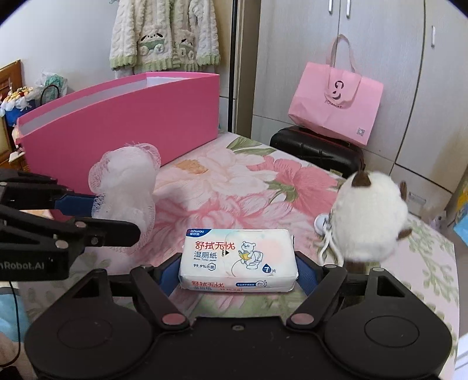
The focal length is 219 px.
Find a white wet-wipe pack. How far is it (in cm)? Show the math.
Pixel: (238, 260)
Endpoints: (182, 260), (296, 260)
Size in the image = 296 - 182 = 114 px
Physical size: about 7.0 cm
Distance from the camera = focal length * physical size / size in the image = 219 * 7.0 / 114 = 13.4 cm
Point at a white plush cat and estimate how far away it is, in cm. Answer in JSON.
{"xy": [365, 216], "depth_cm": 14.9}
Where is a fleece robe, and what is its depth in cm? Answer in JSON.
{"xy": [164, 32], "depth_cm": 70.0}
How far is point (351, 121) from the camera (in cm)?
63.4
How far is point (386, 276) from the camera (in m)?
0.075
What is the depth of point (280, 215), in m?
0.219
